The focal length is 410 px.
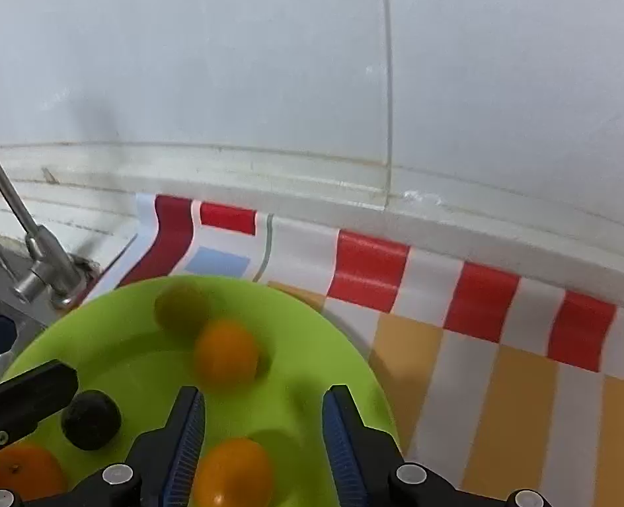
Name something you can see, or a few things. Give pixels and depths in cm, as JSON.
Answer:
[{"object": "blurred green fruit", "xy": [182, 307], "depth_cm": 20.9}, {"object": "striped mat", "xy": [554, 396], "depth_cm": 17.7}, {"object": "dark fruit", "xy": [90, 418], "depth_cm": 15.6}, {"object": "lime green plate", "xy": [323, 335], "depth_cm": 19.2}, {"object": "orange fruit", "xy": [225, 353], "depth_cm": 18.3}, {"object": "tangerine", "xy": [26, 471], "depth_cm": 12.5}]

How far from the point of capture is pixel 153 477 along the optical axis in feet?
0.227

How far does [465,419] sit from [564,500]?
0.068m

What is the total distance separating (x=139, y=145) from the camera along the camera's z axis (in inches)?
10.97

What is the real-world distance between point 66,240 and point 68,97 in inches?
4.84

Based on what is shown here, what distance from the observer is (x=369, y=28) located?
0.559ft

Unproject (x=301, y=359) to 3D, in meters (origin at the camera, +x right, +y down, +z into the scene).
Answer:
(-0.004, 0.050, 0.188)

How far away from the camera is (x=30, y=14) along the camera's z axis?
214 millimetres

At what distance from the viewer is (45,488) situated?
5.01 inches

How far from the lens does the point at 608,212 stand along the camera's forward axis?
178 mm

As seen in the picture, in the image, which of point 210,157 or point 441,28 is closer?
point 441,28

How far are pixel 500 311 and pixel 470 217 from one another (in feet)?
0.180

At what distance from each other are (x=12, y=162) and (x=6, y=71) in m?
0.117

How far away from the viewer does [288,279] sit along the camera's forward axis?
0.817 feet

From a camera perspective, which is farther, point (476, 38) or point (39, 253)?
point (39, 253)

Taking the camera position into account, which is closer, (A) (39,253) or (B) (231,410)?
(B) (231,410)

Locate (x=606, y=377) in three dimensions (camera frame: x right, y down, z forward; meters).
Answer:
(0.170, 0.064, 0.179)

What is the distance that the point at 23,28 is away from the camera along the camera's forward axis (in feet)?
0.737
